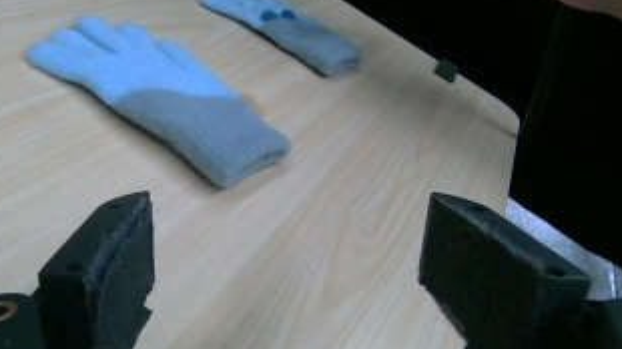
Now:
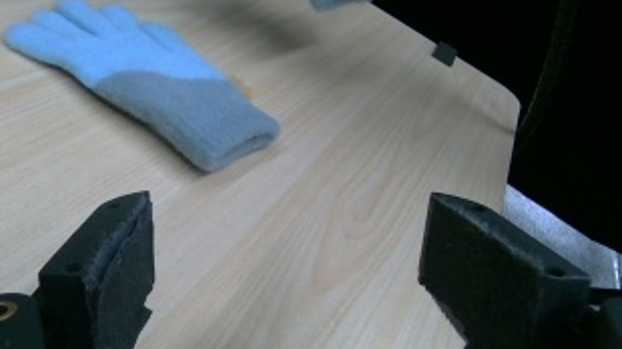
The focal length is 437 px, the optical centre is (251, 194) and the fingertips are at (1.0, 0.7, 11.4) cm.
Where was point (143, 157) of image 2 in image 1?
[161, 173]
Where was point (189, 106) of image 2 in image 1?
[205, 123]
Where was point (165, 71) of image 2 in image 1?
[181, 89]
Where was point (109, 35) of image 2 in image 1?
[126, 53]
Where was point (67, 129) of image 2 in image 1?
[88, 145]
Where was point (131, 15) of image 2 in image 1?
[146, 32]
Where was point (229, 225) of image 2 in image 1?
[244, 240]
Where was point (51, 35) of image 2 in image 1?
[71, 52]
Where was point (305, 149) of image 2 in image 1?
[315, 165]
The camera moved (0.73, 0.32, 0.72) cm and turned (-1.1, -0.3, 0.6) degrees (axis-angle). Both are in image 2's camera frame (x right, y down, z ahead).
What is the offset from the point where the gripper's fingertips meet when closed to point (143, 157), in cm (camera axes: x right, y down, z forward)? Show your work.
Same point in image 1: (161, 173)
Lens distortion: small
With the camera's turn undone = (161, 173) rotated by (1.1, 0.3, -0.6) degrees = (163, 166)
Shift in x = 163 − 143 = 20 px
Pixels from centre = 163 − 251 = -88 px
Depth = (focal length × move right − pixels from centre × move ahead) ÷ shift = (437 × 0.73 − (-88) × 0.72) ÷ 20 = (319.01 − (-63.36)) ÷ 20 = 382.37 ÷ 20 = 19.1 cm
Right of the camera = (x − centre x) × depth ÷ focal length = (143 − 251) × 19.1 ÷ 437 = -4.7 cm
Down from the camera = (y − centre y) × depth ÷ focal length = (157 − 194) × 19.1 ÷ 437 = -1.6 cm
Offset = (right, down, depth) − fingertips = (-4.7, -1.6, 19.1) − (1.0, 0.7, 11.4) = (-5.7, -2.3, 7.7) cm
Would closing now pinch that exact spot? no
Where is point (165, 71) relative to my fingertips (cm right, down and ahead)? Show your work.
Same point in image 1: (181, 89)
Lens distortion: small
With the camera's turn undone = (181, 89) rotated by (1.1, 0.3, -0.6) degrees = (182, 81)
Shift in x = 182 − 165 = 17 px
Pixels from centre = 182 − 251 = -69 px
Depth = (focal length × move right − pixels from centre × move ahead) ÷ shift = (437 × 0.73 − (-69) × 0.72) ÷ 17 = (319.01 − (-49.68)) ÷ 17 = 368.69 ÷ 17 = 21.7 cm
Right of the camera = (x − centre x) × depth ÷ focal length = (165 − 251) × 21.7 ÷ 437 = -4.3 cm
Down from the camera = (y − centre y) × depth ÷ focal length = (71 − 194) × 21.7 ÷ 437 = -6.1 cm
Offset = (right, down, depth) − fingertips = (-4.3, -6.1, 21.7) − (1.0, 0.7, 11.4) = (-5.3, -6.8, 10.3) cm
Would closing now pinch that exact spot? no
